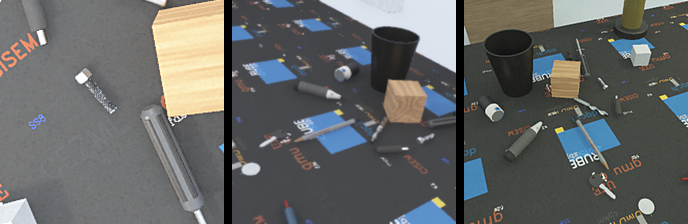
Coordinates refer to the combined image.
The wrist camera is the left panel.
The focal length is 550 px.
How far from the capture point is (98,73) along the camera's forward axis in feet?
1.204

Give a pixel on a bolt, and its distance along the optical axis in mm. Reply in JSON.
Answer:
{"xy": [95, 89], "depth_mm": 364}

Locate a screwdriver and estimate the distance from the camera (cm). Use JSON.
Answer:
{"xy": [180, 176], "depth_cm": 36.5}

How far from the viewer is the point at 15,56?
372 millimetres

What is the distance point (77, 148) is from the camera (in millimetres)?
387

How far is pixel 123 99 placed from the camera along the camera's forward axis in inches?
14.58

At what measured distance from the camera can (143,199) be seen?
392 mm

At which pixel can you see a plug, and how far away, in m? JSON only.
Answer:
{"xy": [32, 5], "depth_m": 0.347}

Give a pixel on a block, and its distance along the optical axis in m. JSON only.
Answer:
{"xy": [210, 57], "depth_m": 0.299}
